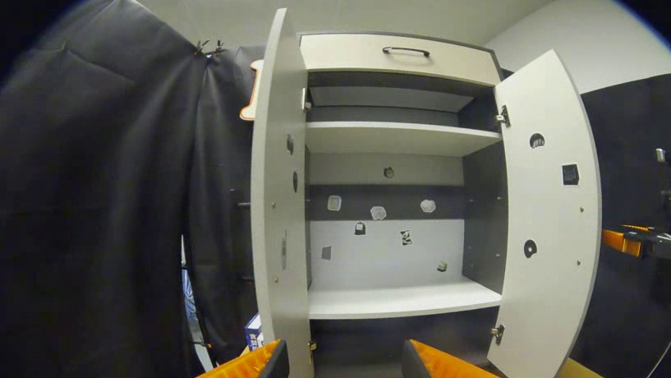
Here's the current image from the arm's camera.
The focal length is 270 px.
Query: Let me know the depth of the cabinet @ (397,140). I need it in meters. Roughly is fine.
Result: 0.64 meters.
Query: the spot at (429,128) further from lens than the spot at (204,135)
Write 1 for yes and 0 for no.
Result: 0
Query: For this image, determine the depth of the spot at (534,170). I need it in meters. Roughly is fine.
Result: 0.41 meters.
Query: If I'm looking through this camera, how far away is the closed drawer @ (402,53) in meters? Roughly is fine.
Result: 0.55 meters.
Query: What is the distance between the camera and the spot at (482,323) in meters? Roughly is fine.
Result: 0.53 meters.
